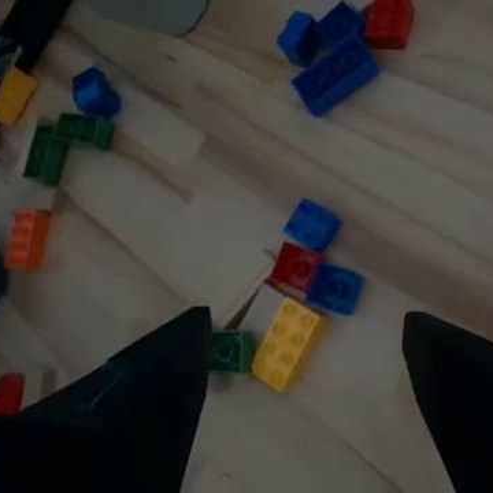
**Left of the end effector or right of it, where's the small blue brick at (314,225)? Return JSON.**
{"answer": "right"}

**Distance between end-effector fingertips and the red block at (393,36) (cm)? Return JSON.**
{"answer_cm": 31.6}

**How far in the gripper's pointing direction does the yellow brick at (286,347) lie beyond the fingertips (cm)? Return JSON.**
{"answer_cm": 18.9}

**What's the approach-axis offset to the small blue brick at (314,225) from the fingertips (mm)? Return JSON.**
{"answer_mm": 231}

